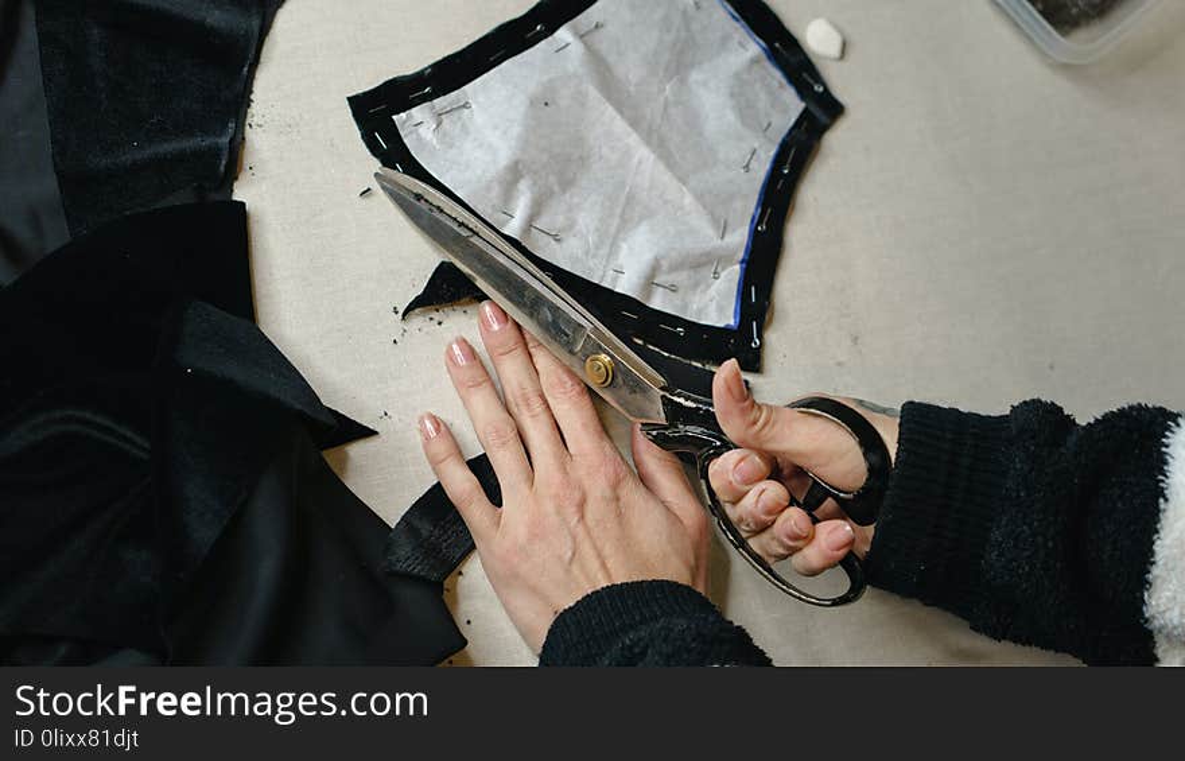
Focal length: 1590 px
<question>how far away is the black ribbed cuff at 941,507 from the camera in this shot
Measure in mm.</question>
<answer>The camera is 635 millimeters from the black ribbed cuff at 941,507.</answer>
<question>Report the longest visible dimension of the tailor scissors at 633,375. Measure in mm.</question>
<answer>around 257 millimeters</answer>
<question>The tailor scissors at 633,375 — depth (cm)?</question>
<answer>Maybe 63.8 centimeters.</answer>
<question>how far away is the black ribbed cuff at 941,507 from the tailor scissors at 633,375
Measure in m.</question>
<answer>approx 0.134 meters</answer>
